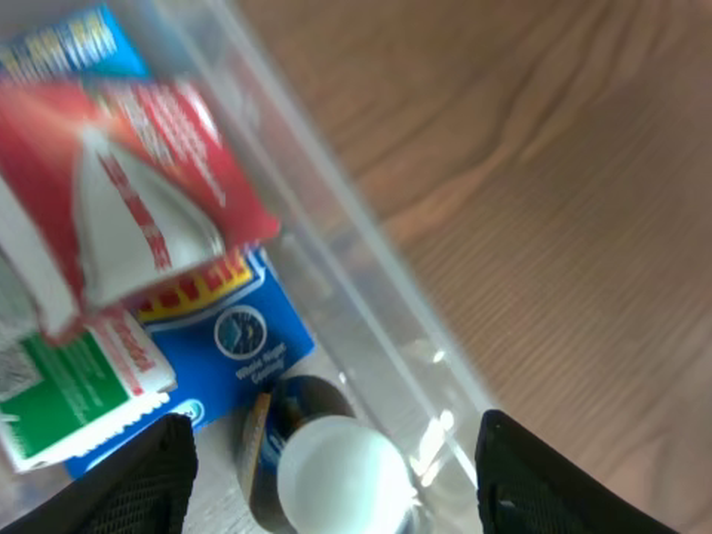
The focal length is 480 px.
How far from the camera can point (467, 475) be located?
0.243 meters

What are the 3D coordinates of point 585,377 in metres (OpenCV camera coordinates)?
(0.127, 0.062, 0.277)

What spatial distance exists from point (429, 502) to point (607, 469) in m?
0.108

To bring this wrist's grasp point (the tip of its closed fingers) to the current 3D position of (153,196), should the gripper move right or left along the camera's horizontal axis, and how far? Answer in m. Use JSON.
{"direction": "left", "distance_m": 0.050}

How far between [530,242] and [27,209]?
0.810 ft

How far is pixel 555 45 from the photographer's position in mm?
320

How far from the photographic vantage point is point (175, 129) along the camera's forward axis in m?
0.154

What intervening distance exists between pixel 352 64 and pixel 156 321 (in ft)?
0.578

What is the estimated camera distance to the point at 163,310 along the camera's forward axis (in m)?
0.179

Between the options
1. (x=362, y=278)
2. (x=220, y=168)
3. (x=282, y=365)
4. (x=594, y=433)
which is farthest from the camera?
(x=594, y=433)

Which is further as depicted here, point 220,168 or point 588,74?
point 588,74

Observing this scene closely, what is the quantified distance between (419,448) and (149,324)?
14.1 centimetres

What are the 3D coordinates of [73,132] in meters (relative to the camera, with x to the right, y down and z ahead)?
(-0.075, -0.036, 0.123)

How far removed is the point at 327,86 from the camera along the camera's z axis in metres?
0.259

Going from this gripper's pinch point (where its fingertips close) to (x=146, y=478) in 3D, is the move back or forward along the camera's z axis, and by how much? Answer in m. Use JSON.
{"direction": "back", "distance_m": 0.024}

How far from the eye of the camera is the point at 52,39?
0.610 ft

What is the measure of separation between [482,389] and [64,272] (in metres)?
0.206

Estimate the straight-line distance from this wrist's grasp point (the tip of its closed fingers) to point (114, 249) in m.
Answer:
0.073

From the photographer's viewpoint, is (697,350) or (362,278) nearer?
(362,278)

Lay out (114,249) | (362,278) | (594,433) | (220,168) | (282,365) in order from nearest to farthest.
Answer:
(114,249) → (220,168) → (282,365) → (362,278) → (594,433)

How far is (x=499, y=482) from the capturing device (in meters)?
0.084

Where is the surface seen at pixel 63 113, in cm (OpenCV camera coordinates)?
(-7.8, -4.1, 12.3)

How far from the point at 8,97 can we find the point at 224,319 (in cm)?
10.2

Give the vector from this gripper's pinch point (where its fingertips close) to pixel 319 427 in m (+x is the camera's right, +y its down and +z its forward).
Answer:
(-0.001, 0.004, 0.018)

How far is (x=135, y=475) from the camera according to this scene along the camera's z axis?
0.222 feet

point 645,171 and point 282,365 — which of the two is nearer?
point 282,365

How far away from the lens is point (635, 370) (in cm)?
28.9
